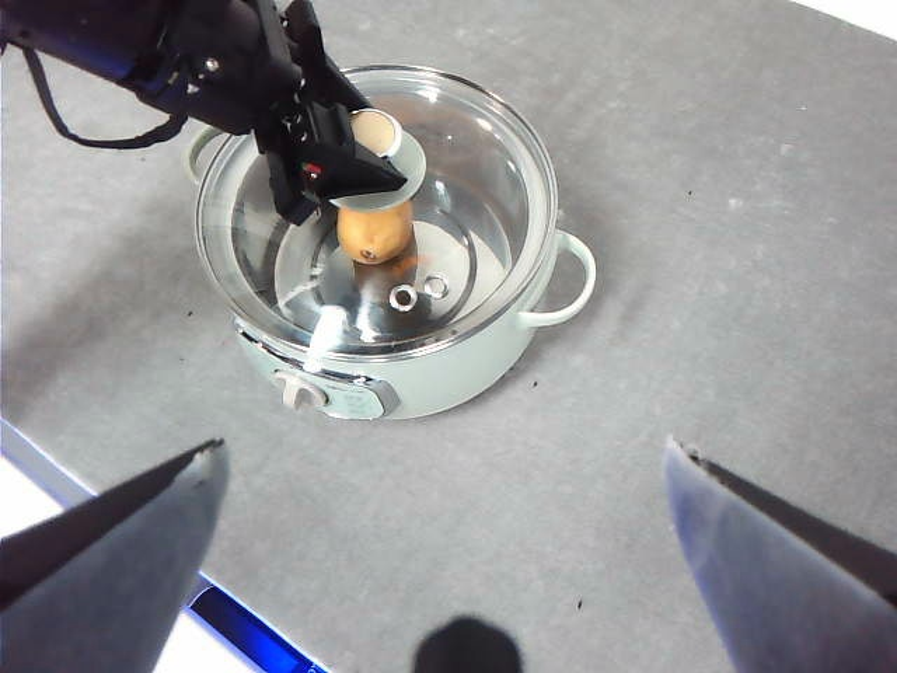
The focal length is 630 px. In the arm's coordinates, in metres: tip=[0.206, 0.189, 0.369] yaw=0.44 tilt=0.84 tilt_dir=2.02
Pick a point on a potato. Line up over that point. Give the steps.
Potato: pixel (376, 229)
Spot straight below the gripper: (458, 597)
Offset right in the image ≈ -0.060 m
Offset up in the image ≈ 0.228 m
Image right, in the arm's axes = (cos(yaw), sin(yaw)) = (cos(0.44), sin(0.44)) = (0.905, 0.426)
Image up, in the arm's axes = (-sin(yaw), cos(yaw)) = (-0.426, 0.905)
Move = offset right · image right + offset up · image up = -0.060 · (0.905, 0.426) + 0.228 · (-0.426, 0.905) = (-0.151, 0.181) m
Target = tip + move = (0.206, 0.189) + (-0.151, 0.181) = (0.055, 0.370) m
Length of the move = √((-0.151)² + 0.181²) = 0.236 m
Lined up already (within 0.02 m)? 0.236 ≥ 0.02, so no
